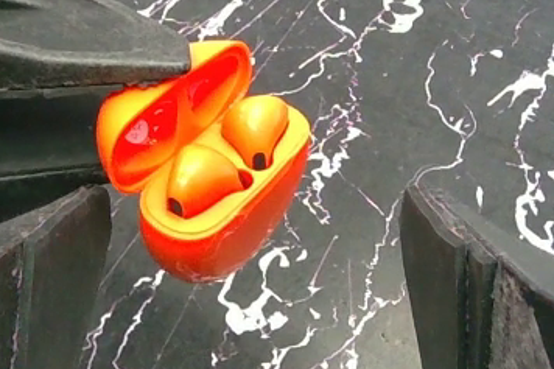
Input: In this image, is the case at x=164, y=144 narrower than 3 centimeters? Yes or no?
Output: no
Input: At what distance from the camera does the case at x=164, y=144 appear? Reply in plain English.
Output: Depth: 13.4 centimeters.
